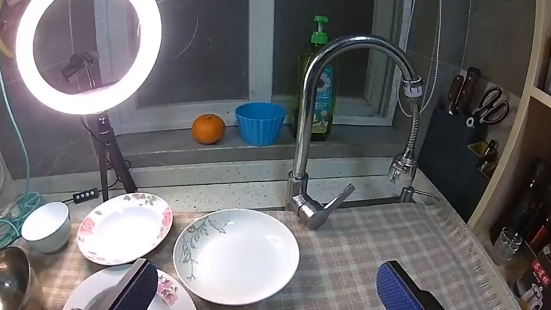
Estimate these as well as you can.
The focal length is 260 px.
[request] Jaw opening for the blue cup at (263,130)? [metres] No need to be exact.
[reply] 0.09
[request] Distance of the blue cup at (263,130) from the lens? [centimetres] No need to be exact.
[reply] 54
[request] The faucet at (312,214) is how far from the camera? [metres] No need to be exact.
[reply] 0.41
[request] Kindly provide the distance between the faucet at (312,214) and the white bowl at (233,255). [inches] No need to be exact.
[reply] 6
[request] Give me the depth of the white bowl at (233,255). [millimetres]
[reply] 388
